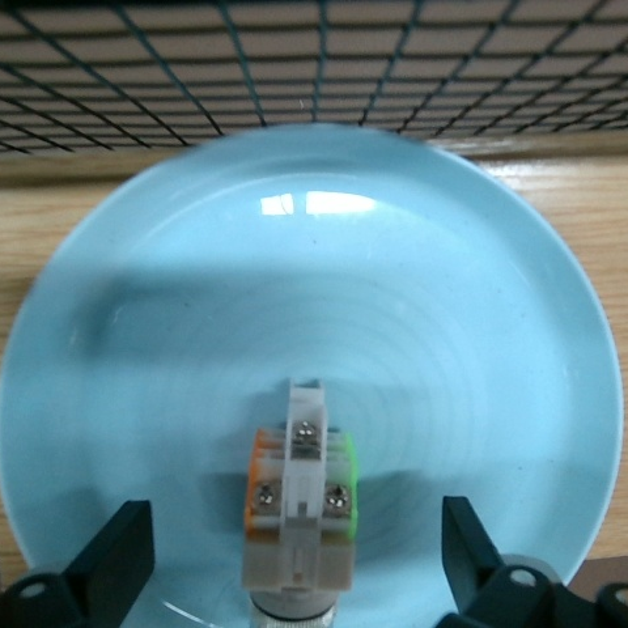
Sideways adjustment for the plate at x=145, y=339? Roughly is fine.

left 0.05 m

